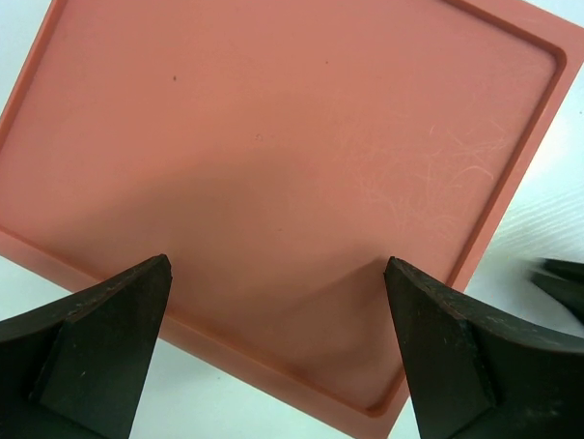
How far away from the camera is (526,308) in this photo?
28.8 cm

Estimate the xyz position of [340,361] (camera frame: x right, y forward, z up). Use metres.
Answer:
(0.020, 0.154, -0.058)

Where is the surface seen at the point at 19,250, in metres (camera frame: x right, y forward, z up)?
(-0.115, 0.160, -0.013)

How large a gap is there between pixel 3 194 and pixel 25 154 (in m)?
0.020

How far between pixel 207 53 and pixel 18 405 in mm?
132

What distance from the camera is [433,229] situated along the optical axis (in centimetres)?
15.0

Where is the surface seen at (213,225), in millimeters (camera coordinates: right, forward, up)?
(-32, 154, -3)

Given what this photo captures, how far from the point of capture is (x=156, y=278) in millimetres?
136

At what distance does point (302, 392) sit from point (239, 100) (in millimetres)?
121

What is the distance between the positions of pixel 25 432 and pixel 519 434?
0.305 ft

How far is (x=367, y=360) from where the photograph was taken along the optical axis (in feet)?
0.503

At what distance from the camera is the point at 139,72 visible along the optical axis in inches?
6.09

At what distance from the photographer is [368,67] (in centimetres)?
15.0

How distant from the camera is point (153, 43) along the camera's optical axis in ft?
0.505

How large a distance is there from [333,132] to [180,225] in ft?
0.238

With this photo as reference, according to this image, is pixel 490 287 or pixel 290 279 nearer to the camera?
pixel 290 279

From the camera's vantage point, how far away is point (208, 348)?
6.12 inches

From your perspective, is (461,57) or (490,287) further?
(490,287)

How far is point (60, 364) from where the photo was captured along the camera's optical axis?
0.081 meters

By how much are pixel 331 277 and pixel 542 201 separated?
22.3cm

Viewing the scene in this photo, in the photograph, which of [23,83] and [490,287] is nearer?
[23,83]
